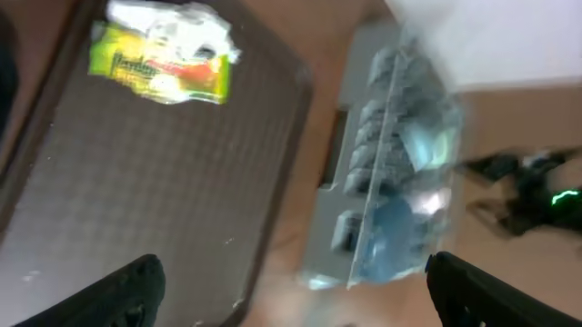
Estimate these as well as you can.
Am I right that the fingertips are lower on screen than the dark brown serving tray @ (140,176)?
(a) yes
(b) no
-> a
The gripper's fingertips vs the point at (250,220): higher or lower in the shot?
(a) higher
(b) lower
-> b
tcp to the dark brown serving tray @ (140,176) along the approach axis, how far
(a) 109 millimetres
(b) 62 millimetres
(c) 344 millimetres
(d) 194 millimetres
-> d
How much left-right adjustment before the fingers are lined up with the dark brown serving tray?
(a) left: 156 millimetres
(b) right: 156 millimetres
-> a
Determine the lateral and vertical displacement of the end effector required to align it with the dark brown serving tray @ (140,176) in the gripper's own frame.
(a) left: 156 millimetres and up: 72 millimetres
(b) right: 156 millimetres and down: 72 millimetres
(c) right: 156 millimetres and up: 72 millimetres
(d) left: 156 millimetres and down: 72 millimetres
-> d
